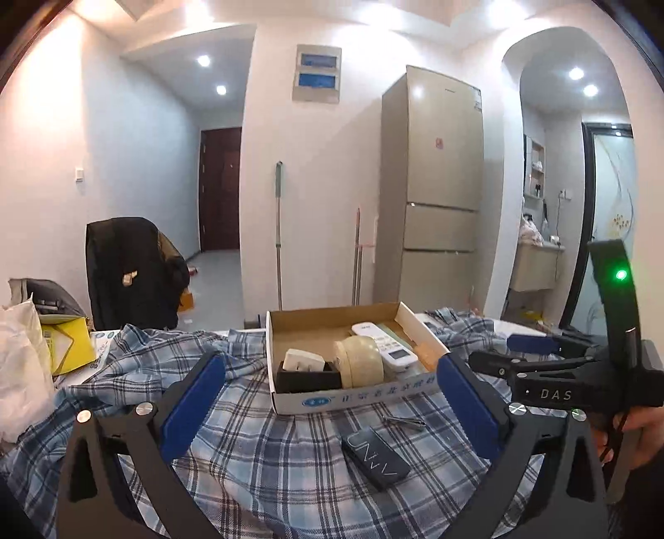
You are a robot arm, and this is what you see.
> Find the depth of the cream jar at (359, 361).
A. 10.9cm
B. 16.9cm
C. 26.5cm
D. 6.9cm
C. 26.5cm
> Tell me which of the white remote at (386, 342) and the black case at (305, 377) is more distant from the lens.
A. the white remote
B. the black case
A. the white remote
> Need depth of the fridge at (436, 187) from the camera.
A. 39.6cm
B. 22.7cm
C. 69.1cm
D. 120.8cm
D. 120.8cm
> Estimate how far from the lens pixel (178, 190) is.
A. 136.0cm
B. 628.9cm
C. 292.4cm
D. 63.2cm
C. 292.4cm
> Does the dark flat box at (376, 458) lie farther from the camera than the cardboard box at (286, 400)?
A. No
B. Yes
A. No
> Work out how far the black jacket at (129, 270) is from the camera's viewpoint.
A. 52.9cm
B. 103.6cm
C. 203.0cm
B. 103.6cm
> Let me check the distance from the black jacket at (129, 270) to the fridge at (436, 187).
A. 169.0cm
B. 263.2cm
C. 69.7cm
D. 108.5cm
A. 169.0cm
> Pixel (408, 481) — depth?
A. 74.0cm
B. 8.3cm
C. 17.2cm
D. 35.7cm
C. 17.2cm
